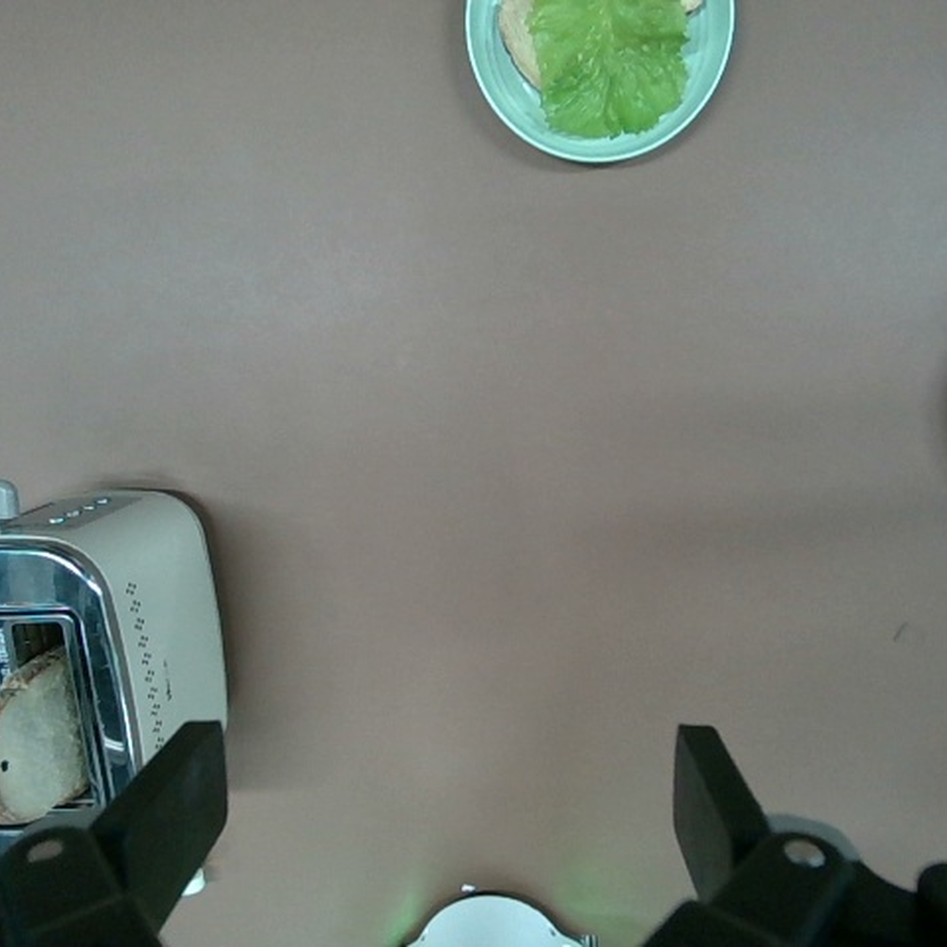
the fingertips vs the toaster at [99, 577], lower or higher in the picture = lower
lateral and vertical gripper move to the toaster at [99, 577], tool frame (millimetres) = left: 255, then down: 31
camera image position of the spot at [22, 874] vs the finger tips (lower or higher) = lower
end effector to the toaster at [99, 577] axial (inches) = 13
